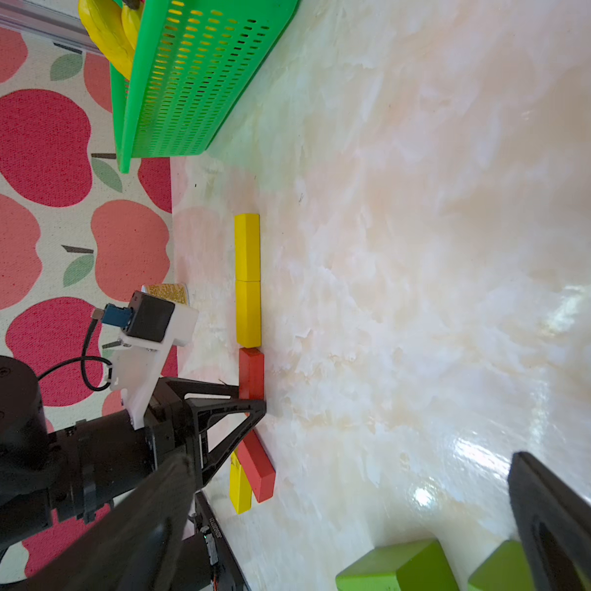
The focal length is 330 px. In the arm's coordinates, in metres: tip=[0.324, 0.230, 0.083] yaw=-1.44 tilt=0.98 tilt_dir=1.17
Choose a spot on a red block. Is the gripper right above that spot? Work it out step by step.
Red block: at (250, 355)
Where the gripper would land: (483, 413)
Offset right in the picture ≈ -0.232 m
Offset up in the picture ≈ -0.017 m, ignoring height (the point only appears above the landing spot because of the viewpoint)
Picture right, in the arm's axes = (cos(yaw), sin(yaw)) = (cos(-1.44), sin(-1.44)) = (0.130, -0.991)
Picture up, in the arm's axes = (-sin(yaw), cos(yaw)) = (0.991, 0.130)
Move = offset right * picture right + offset up * picture up = -0.232 * (0.130, -0.991) + (-0.017) * (0.991, 0.130) = (-0.047, 0.228) m
Goal = tip + move = (0.324, 0.230) + (-0.047, 0.228) = (0.277, 0.458) m
Distance to move = sqrt((-0.047)^2 + 0.228^2) = 0.233 m
Lined up (within 0.02 m)? 0.233 >= 0.02, so no
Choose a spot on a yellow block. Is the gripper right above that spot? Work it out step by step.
Yellow block: at (247, 220)
Where the gripper would land: (483, 413)
Offset right in the picture ≈ -0.232 m
Offset up in the picture ≈ 0.104 m
Picture right, in the arm's axes = (cos(yaw), sin(yaw)) = (cos(-1.44), sin(-1.44)) = (0.130, -0.991)
Picture up, in the arm's axes = (-sin(yaw), cos(yaw)) = (0.991, 0.130)
Move = offset right * picture right + offset up * picture up = -0.232 * (0.130, -0.991) + 0.104 * (0.991, 0.130) = (0.073, 0.243) m
Goal = tip + move = (0.324, 0.230) + (0.073, 0.243) = (0.397, 0.473) m
Distance to move = sqrt(0.073^2 + 0.243^2) = 0.254 m
Lined up (within 0.02 m)? 0.254 >= 0.02, so no
